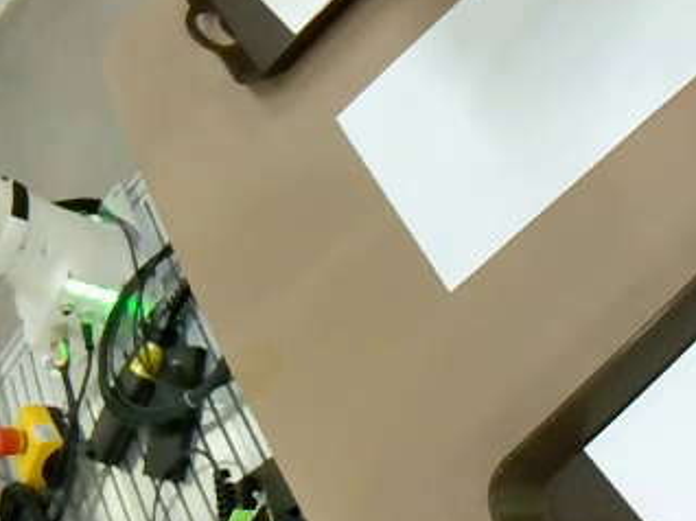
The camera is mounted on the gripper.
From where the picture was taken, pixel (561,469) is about 43 centimeters away.
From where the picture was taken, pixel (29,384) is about 108 centimeters away.
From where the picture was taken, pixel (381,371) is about 54 centimeters away.
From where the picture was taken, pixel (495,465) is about 46 centimeters away.
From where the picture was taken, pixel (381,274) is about 57 centimeters away.
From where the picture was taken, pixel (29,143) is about 310 centimeters away.
